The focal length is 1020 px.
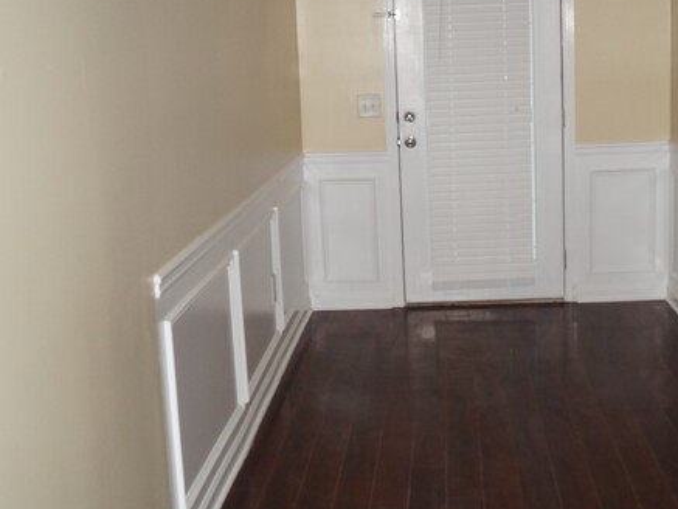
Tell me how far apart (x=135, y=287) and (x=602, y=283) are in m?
3.51

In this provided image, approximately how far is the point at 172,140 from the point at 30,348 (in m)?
1.10

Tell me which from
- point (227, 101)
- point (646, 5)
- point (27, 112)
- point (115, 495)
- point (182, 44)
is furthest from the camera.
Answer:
point (646, 5)

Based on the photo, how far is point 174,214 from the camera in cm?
288

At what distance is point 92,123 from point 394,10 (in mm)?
3289

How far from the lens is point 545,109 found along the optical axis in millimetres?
5289

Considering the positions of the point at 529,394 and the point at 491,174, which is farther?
the point at 491,174

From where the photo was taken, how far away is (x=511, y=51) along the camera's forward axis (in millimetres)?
5240

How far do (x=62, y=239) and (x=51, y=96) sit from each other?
279 mm

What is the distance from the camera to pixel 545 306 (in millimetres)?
5448

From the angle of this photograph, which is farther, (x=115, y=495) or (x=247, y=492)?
(x=247, y=492)

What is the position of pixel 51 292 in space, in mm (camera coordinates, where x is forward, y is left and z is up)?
(2002, 544, -72)

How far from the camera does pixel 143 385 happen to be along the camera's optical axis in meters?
2.60

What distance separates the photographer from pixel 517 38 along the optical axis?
522cm

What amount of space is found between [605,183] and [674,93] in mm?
585

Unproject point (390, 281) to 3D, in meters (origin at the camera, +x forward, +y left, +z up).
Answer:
(5.57, -0.28, -0.15)

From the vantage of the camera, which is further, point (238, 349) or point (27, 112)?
point (238, 349)

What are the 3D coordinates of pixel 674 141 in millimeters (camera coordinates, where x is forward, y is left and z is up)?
(5175, -1738, 584)

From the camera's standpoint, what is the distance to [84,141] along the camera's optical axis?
2.20 m

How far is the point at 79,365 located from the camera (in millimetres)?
2152

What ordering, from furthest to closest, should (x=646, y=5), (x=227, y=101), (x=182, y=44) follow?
(x=646, y=5), (x=227, y=101), (x=182, y=44)

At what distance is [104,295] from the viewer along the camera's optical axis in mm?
2297

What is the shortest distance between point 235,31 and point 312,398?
151 centimetres
